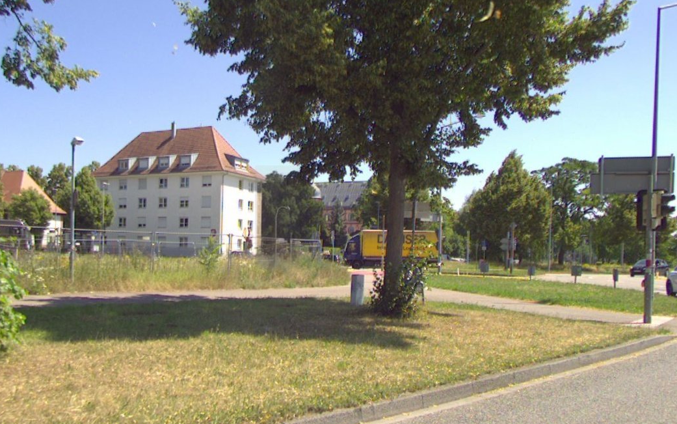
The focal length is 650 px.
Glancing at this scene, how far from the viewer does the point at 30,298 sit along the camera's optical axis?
15639 mm

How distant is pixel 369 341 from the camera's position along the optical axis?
9667 mm

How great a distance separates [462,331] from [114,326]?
20.1ft

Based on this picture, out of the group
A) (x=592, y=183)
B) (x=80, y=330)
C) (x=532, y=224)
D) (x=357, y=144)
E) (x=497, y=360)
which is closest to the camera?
(x=497, y=360)

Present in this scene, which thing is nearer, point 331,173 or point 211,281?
point 331,173

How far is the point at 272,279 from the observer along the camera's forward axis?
84.7 feet

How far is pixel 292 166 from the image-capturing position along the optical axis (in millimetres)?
14339

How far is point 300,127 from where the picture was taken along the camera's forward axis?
11921mm

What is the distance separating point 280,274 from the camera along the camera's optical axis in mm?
25749

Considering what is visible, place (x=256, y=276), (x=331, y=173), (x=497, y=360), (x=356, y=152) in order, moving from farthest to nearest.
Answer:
(x=256, y=276) → (x=356, y=152) → (x=331, y=173) → (x=497, y=360)

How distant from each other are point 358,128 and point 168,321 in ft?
18.5

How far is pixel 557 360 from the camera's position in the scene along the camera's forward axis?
362 inches

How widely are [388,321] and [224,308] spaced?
3889 millimetres

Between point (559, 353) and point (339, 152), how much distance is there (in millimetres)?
8689

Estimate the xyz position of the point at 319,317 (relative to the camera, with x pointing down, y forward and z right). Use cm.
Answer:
(209, 1329, -41)

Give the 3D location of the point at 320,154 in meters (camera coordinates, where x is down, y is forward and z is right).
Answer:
(-1.42, 16.83, -0.51)

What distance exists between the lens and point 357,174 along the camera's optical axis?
17838mm

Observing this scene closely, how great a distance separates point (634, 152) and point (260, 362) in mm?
19186

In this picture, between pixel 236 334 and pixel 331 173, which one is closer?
pixel 236 334

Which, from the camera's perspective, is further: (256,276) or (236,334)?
(256,276)

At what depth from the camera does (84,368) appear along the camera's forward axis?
22.8ft

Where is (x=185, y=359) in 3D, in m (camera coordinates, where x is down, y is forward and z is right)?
(1.74, 7.66, -1.87)

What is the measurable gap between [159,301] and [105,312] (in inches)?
85.8
